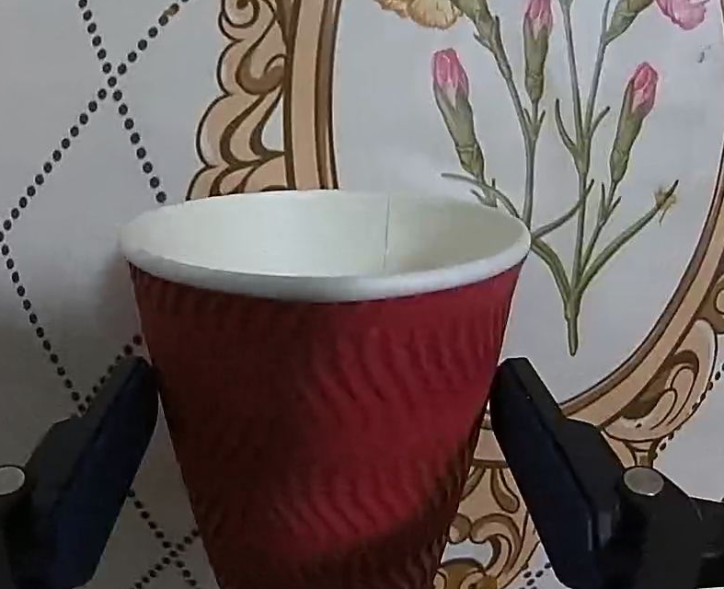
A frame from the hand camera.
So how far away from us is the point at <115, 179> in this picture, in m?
~0.158m
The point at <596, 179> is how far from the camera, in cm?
~17.0cm
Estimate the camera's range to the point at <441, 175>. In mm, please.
~166mm
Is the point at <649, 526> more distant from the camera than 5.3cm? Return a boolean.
True
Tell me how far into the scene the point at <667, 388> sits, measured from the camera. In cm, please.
~18.9cm
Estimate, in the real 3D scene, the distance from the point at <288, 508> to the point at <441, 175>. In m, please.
~0.107m
